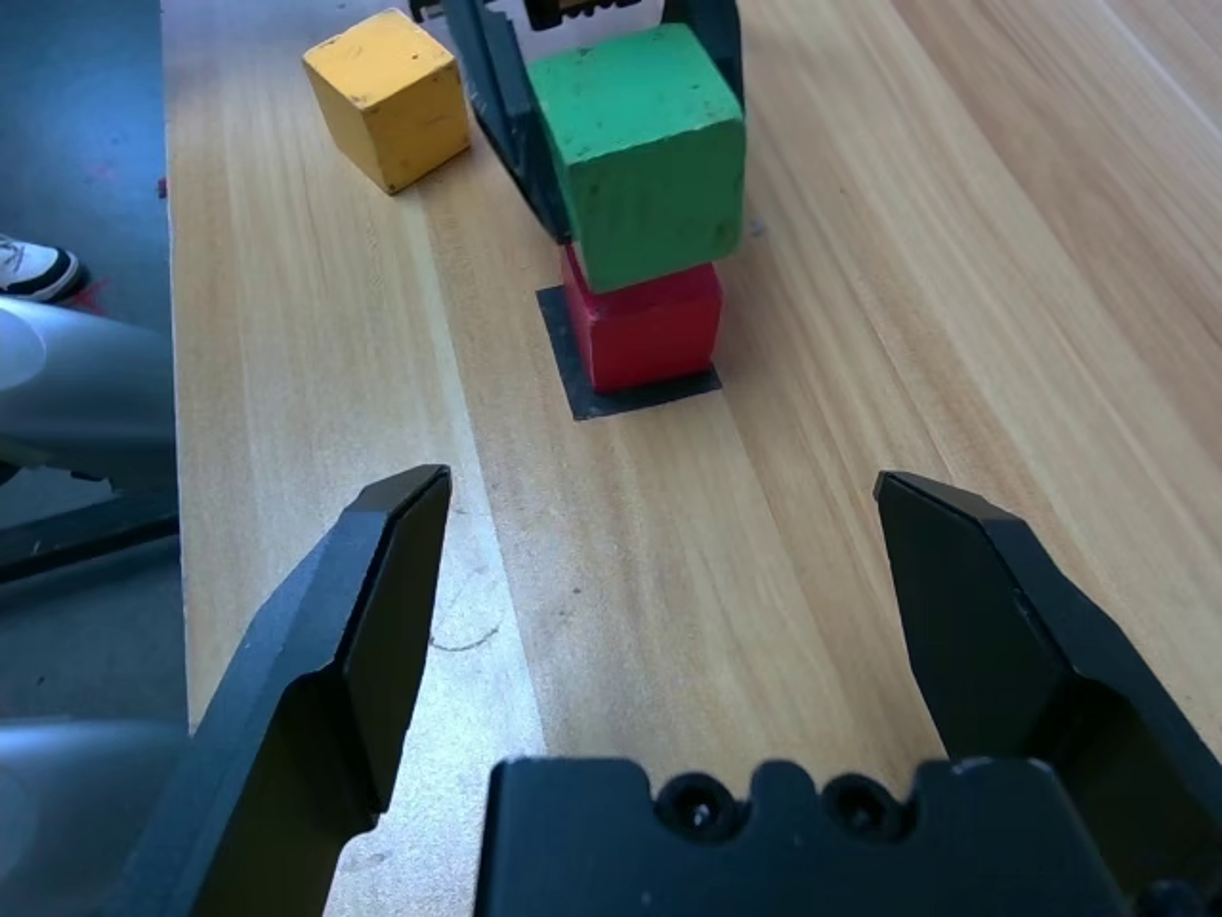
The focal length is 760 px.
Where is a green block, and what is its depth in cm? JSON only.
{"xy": [642, 115], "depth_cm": 16.1}
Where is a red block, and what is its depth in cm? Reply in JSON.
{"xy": [646, 333], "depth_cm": 21.7}
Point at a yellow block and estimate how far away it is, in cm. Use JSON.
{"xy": [388, 86], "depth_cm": 24.9}
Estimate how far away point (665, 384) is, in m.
0.242
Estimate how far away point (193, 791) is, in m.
0.066
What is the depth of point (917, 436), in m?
0.233
